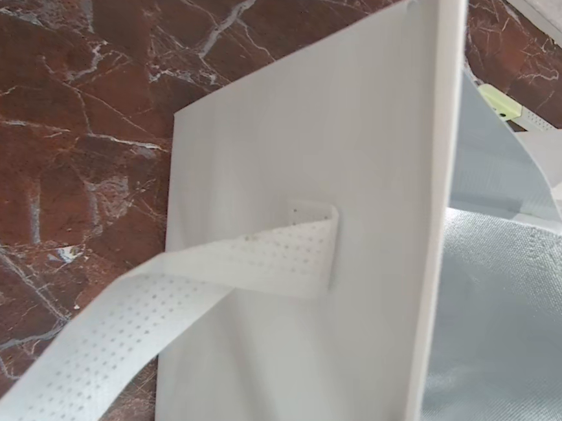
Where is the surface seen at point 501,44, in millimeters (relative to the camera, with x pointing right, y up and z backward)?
(264, 190, -475)

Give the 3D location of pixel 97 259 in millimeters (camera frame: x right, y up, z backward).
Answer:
(-114, -30, -332)

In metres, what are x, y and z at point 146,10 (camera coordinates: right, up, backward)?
(-0.088, 0.132, -0.340)

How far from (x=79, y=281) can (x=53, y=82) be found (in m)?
0.120

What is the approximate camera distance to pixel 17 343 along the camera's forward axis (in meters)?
0.318

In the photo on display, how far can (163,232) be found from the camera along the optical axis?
0.346 m

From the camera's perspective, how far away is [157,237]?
34.5 centimetres

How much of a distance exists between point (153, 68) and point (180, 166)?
7.1cm

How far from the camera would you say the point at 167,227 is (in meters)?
0.343

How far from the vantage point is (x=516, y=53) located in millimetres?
485

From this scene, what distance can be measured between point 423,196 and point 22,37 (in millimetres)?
316

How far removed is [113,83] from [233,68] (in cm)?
8.2

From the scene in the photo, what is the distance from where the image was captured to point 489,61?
46.7cm

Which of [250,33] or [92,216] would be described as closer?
[92,216]

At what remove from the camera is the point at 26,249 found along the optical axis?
319 mm

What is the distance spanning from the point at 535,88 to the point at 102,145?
48.2 centimetres

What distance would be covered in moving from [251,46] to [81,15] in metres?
0.111

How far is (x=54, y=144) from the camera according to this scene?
32.3cm

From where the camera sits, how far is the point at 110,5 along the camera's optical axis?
332 millimetres
